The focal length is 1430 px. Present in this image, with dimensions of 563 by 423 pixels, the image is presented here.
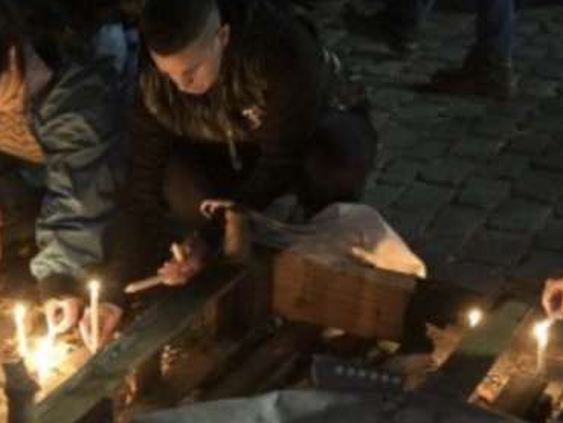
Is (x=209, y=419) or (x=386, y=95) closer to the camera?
(x=209, y=419)

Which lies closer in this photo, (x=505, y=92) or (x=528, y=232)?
(x=528, y=232)

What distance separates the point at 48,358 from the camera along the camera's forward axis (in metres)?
4.91

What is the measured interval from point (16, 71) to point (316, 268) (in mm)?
1210

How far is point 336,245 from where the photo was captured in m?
4.85

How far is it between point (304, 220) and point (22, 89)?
3.98 feet

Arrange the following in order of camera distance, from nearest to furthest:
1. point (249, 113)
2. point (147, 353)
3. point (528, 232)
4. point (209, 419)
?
point (209, 419)
point (147, 353)
point (249, 113)
point (528, 232)

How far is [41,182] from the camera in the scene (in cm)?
567

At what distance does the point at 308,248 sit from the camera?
482 centimetres

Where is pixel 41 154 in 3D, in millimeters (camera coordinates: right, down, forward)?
(-890, -208, 5375)

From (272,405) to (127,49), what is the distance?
2798 mm

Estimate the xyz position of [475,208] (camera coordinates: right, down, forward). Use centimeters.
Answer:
(88, -1, 645)

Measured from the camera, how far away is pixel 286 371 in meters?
4.70

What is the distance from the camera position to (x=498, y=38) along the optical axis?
7.91 meters

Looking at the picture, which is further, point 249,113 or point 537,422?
point 249,113

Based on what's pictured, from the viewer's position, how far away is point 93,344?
15.9 ft

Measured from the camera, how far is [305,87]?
5.17 metres

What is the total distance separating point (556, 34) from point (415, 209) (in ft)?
10.5

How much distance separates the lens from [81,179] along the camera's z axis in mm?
5139

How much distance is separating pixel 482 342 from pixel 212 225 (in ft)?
4.55

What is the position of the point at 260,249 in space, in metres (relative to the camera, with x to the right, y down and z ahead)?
(-0.07, 0.13, 4.82)

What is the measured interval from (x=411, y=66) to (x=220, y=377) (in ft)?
13.8

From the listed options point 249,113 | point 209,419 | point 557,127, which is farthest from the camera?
point 557,127
